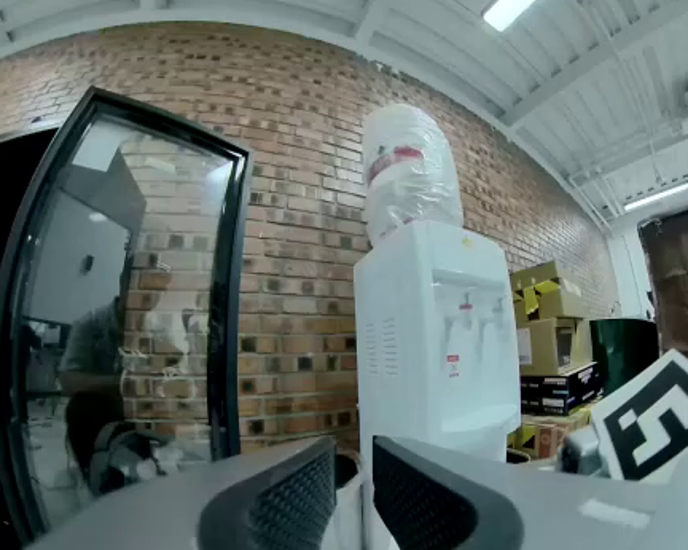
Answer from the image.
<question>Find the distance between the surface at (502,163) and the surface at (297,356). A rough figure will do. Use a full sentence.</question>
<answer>The Euclidean distance from the surface at (502,163) to the surface at (297,356) measures 204 centimeters.</answer>
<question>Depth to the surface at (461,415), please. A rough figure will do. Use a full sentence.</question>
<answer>The camera sees the surface at (461,415) at a depth of 39 centimeters.</answer>
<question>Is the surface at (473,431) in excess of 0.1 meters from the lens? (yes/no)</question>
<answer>yes</answer>
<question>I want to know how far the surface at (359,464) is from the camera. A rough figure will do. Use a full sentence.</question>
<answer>Relative to the camera, the surface at (359,464) sits at a depth of 48 centimeters.</answer>
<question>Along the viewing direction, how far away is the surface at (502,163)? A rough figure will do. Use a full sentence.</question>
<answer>The camera is separated from the surface at (502,163) by 166 centimeters.</answer>
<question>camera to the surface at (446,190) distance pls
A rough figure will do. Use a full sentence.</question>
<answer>The surface at (446,190) lies at roughly 56 centimeters from the camera.</answer>
